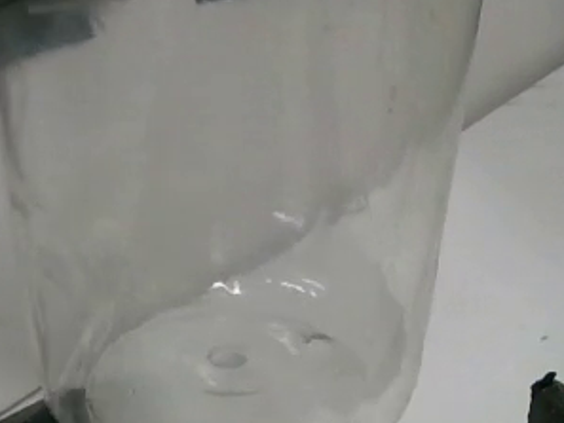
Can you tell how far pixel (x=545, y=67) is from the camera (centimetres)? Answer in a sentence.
Pixel (x=545, y=67) appears at a camera distance of 86.5 cm.

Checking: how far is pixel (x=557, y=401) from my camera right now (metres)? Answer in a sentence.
Relative to the camera, pixel (x=557, y=401) sits at a depth of 0.123 m.

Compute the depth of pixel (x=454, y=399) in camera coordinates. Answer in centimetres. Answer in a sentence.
Looking through the camera, pixel (x=454, y=399) is about 61.3 cm away.

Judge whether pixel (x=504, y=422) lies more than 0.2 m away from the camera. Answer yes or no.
Yes.

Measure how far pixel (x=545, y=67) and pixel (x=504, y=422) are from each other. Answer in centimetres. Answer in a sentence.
distance from pixel (x=545, y=67) to pixel (x=504, y=422) is roughly 45.5 cm

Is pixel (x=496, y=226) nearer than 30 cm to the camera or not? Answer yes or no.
No.

